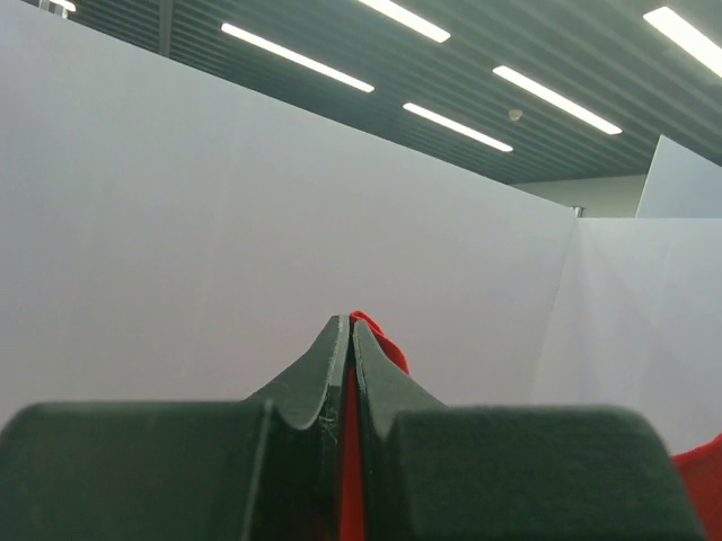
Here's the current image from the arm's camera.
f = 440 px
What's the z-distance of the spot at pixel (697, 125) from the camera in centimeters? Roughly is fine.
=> Around 294 centimeters.
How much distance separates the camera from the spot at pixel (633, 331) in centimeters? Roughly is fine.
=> Around 90 centimeters.
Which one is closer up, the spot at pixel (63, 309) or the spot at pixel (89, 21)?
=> The spot at pixel (63, 309).
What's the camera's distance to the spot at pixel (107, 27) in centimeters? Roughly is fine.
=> Around 333 centimeters.
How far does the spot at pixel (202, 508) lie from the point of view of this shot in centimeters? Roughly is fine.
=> Around 3 centimeters.
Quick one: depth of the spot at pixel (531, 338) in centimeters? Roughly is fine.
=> Around 108 centimeters.
